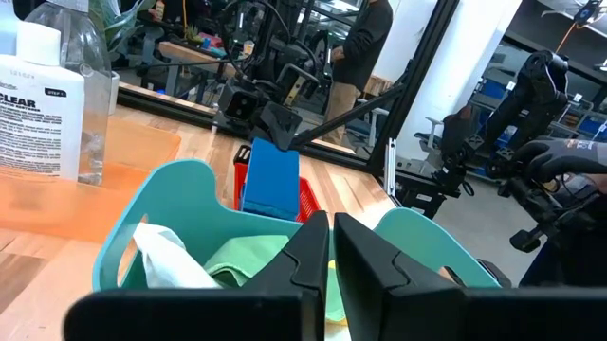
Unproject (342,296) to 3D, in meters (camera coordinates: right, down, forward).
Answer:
(0.011, 0.036, 0.090)

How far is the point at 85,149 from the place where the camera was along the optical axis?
0.339 metres

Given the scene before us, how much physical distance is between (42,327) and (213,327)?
10.97 inches

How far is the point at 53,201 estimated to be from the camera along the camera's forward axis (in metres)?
0.280

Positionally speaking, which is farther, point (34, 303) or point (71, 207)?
point (71, 207)

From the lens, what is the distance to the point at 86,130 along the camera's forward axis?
13.03 inches

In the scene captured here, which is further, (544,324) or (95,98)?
(95,98)

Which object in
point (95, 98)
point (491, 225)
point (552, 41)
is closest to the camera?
point (95, 98)

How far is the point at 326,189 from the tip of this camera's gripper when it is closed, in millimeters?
524

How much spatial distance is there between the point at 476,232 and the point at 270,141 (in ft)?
10.391

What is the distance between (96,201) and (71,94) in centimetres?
9.9

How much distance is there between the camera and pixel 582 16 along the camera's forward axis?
158.72 inches

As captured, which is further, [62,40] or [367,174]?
[367,174]

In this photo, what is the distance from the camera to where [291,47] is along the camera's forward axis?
491 millimetres

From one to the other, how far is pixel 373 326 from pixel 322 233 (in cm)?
2.7

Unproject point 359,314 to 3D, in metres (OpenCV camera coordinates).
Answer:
(0.013, 0.035, 0.075)

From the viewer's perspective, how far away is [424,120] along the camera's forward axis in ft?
13.361

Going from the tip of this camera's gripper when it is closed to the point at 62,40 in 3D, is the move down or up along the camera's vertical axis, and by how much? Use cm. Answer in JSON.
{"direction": "up", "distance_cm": 14.2}

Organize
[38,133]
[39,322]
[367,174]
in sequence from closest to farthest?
[39,322] < [38,133] < [367,174]

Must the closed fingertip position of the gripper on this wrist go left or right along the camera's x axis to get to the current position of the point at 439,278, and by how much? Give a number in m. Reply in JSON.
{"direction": "right", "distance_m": 0.017}

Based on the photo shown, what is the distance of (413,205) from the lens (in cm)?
87.0

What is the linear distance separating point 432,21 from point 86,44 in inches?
26.35

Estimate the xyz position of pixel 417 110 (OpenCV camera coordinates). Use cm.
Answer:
(145.8, -82.1, 397.9)

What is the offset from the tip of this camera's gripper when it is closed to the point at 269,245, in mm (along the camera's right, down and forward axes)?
(-43, 48, 175)

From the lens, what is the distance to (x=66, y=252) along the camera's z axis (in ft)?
0.940

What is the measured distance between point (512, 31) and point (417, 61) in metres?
4.653

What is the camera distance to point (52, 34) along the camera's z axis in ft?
0.840
